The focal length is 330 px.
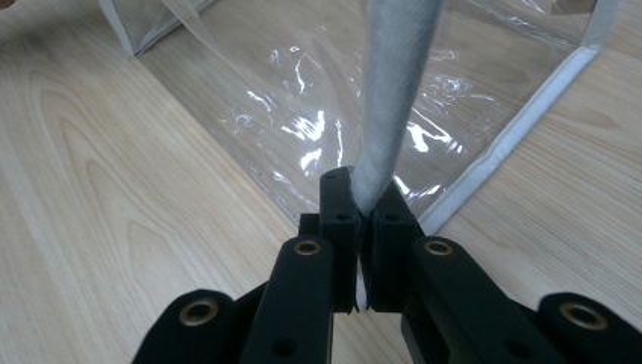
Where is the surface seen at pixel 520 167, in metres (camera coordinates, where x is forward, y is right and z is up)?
(0.172, 0.105, 0.007)

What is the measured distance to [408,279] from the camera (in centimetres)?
8.0

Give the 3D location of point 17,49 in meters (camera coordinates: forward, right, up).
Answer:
(0.275, -0.255, 0.111)

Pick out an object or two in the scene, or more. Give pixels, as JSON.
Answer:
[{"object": "white edging", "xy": [394, 84]}]

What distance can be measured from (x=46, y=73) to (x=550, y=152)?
35.3cm

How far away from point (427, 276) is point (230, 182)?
145 millimetres

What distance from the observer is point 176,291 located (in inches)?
6.43

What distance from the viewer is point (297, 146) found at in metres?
0.20

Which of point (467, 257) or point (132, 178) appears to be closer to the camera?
point (467, 257)

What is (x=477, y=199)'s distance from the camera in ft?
0.55

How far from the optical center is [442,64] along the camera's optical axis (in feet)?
0.69

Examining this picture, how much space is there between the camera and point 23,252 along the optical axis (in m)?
0.18

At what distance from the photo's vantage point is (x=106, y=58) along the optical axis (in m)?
0.25

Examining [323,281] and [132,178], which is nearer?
[323,281]

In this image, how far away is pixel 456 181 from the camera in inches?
6.79

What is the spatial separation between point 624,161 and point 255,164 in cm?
19.5

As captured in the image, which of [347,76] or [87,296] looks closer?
[87,296]

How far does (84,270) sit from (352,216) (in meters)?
0.17
